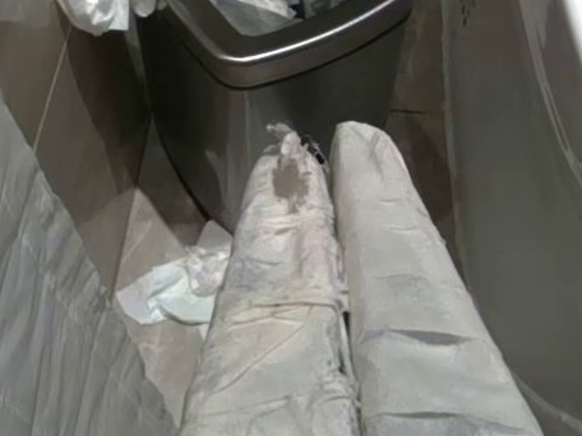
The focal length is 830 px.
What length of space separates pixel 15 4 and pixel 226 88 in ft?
0.51

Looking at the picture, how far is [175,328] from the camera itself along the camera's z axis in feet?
2.53

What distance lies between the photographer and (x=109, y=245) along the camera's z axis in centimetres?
76.3

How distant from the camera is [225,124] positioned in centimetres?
62.3

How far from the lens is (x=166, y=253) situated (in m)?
0.81

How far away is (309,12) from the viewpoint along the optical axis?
0.73 metres

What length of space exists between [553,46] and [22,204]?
0.30m

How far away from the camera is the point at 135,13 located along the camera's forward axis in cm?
61.0

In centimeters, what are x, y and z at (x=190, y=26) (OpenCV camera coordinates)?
(-7.0, -13.4, 57.2)

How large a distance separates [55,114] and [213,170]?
0.16 metres

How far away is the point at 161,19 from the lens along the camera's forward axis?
0.60 meters

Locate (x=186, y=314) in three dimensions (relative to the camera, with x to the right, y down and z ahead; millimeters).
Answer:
(-98, 90, 774)

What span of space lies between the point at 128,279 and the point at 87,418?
444 mm

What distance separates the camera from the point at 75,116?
634 millimetres

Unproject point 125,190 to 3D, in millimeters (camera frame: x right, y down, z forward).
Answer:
(-162, -27, 804)

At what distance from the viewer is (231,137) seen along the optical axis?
0.63 meters
